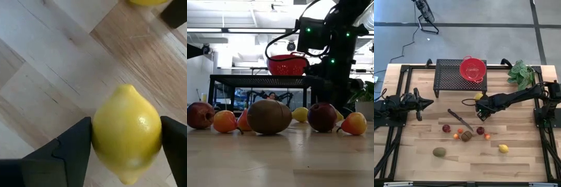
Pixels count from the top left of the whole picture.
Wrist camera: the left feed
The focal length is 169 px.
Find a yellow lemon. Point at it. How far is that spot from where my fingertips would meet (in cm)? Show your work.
Where the fingertips would meet: pixel (129, 123), depth ≈ 10.9 cm
Yellow lemon: pixel (125, 129), depth ≈ 9.2 cm
Ahead = object depth − fingertip depth = 9.2 − 10.9 = -1.7 cm
Right of the fingertips ≈ -0.3 cm
Down from the fingertips ≈ 0.1 cm
Total distance = √(ahead² + right² + down²) = √((-1.7)² + (-0.3)² + 0.1²) = 1.7 cm
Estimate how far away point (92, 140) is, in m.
0.105
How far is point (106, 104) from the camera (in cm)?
10.3
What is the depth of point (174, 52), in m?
0.129
